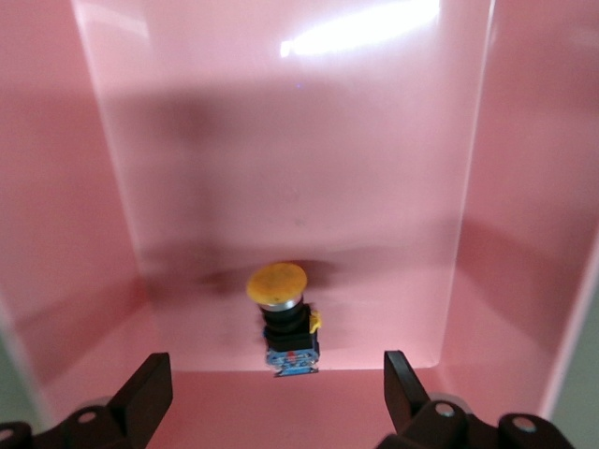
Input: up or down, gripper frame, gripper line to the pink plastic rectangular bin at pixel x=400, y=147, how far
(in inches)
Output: 3.9 inches up
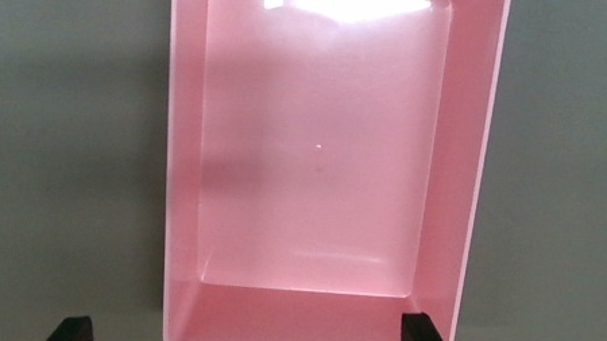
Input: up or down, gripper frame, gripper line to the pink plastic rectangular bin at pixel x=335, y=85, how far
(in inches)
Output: 2.5 inches up
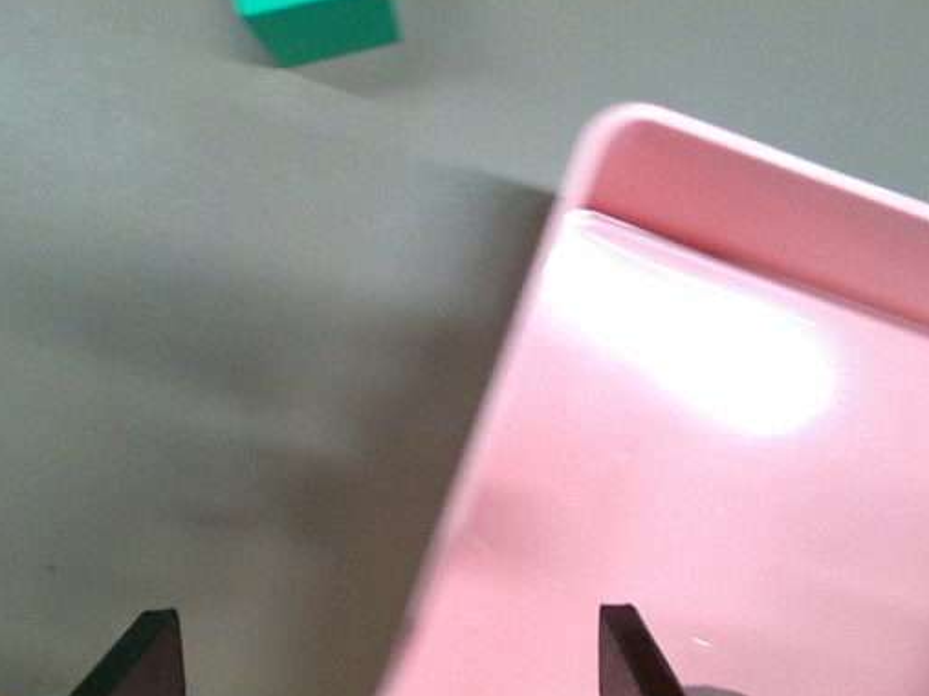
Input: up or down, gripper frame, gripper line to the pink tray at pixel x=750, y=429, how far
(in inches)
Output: 0.8 inches up
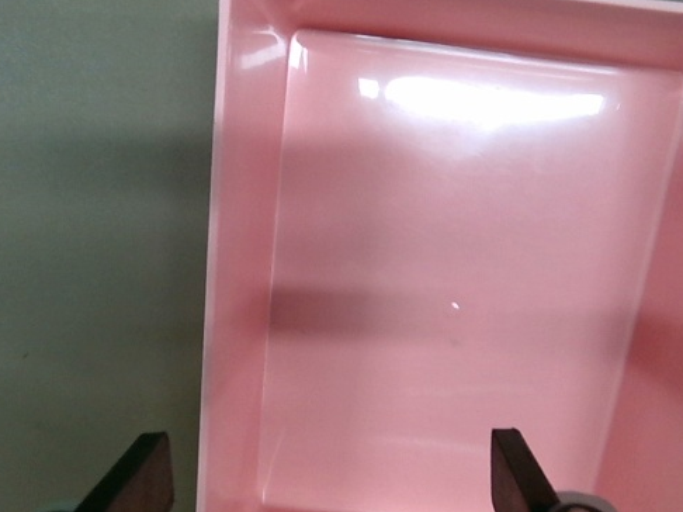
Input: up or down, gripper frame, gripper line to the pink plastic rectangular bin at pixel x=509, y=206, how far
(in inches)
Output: 2.4 inches up
